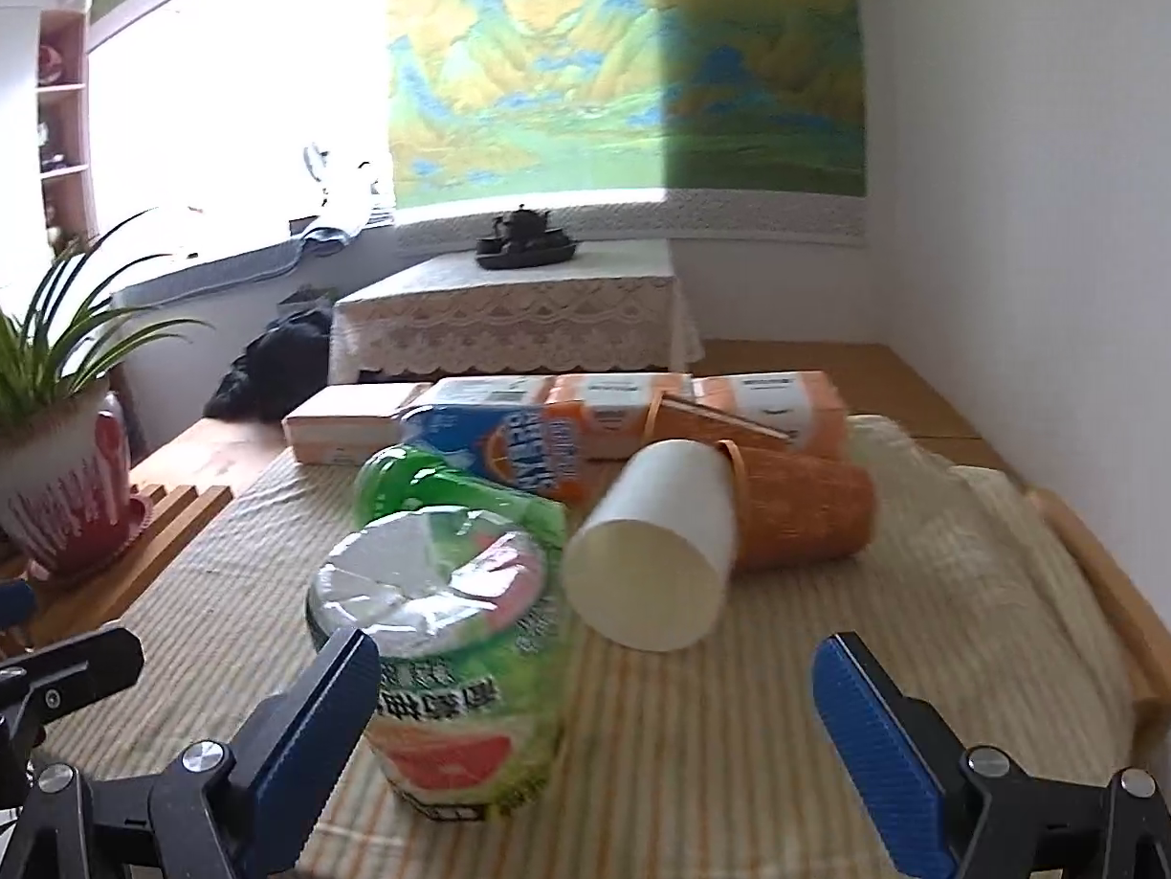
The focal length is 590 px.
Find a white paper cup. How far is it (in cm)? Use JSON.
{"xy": [647, 567], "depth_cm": 25.1}
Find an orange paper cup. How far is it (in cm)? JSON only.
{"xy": [801, 506], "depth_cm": 29.0}
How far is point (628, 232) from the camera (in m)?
1.645
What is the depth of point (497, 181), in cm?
160.2
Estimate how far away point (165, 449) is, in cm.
130.4
